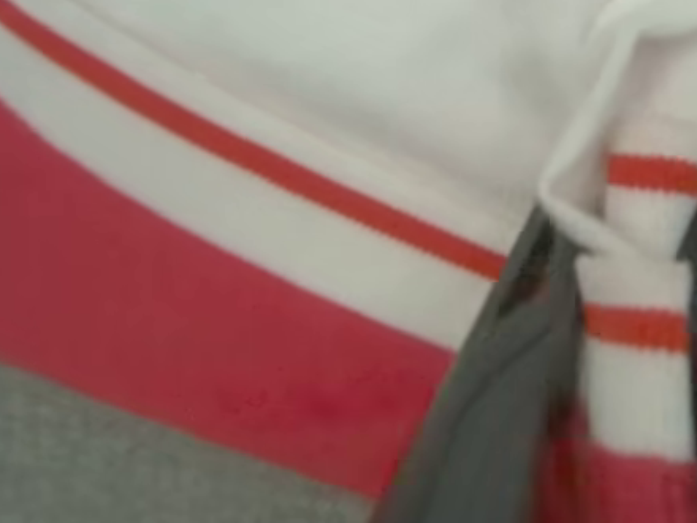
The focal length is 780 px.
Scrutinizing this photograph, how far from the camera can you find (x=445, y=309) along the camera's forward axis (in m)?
0.100

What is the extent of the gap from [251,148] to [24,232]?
0.133 ft

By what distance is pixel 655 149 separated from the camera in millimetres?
78

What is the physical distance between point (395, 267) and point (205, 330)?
0.098 ft

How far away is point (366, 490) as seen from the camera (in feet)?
0.356

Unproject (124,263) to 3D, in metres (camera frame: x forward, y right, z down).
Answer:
(0.125, -0.030, 0.000)

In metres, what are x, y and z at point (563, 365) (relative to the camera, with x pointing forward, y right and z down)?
(0.074, 0.020, 0.010)

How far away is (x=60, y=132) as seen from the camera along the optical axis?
0.417ft

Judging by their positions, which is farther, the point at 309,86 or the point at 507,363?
the point at 309,86

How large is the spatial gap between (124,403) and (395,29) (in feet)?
0.215

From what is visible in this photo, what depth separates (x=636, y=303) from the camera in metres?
0.075

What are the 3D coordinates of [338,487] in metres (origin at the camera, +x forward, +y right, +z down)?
(0.112, -0.001, 0.029)

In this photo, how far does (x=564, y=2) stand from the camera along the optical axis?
0.089 metres

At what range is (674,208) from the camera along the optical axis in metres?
0.077

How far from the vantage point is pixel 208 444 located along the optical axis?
0.121m

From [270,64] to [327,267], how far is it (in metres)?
0.028

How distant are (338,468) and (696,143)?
0.205 feet

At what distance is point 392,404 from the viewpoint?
105mm

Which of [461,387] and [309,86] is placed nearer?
[461,387]

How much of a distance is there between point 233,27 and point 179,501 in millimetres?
66
